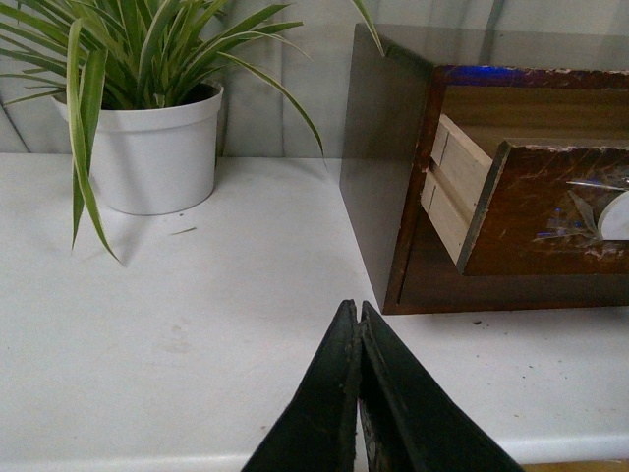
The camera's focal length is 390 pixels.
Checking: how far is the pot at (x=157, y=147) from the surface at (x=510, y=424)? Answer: 39.9 centimeters
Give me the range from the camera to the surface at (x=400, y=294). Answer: 32.7 centimeters
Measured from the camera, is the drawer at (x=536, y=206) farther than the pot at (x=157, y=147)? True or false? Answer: false
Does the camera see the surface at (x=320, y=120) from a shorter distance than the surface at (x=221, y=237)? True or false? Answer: false
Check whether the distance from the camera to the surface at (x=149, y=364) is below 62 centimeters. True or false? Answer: true
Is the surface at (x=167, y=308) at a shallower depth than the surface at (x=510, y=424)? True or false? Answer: false
